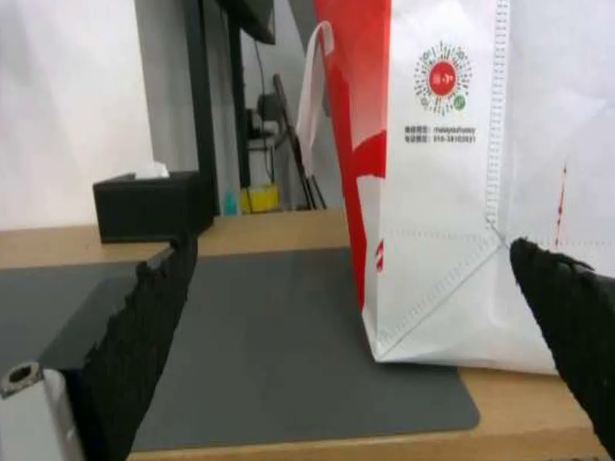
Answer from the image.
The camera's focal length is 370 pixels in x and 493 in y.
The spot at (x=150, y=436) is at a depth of 0.297 m.
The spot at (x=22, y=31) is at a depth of 0.857 m.
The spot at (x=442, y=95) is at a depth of 0.300 m.
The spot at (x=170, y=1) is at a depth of 1.025 m.
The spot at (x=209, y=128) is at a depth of 1.030 m.
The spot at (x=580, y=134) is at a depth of 0.293 m.
